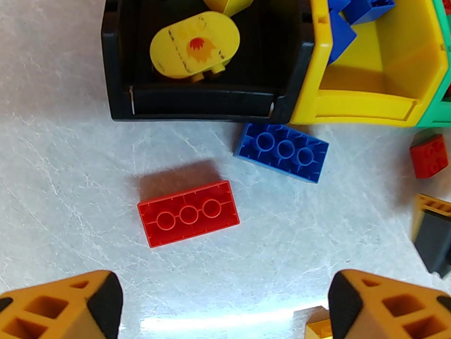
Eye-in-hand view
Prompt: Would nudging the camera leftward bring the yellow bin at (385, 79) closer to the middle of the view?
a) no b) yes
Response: a) no

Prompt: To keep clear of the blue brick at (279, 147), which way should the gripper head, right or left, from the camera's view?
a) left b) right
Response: a) left

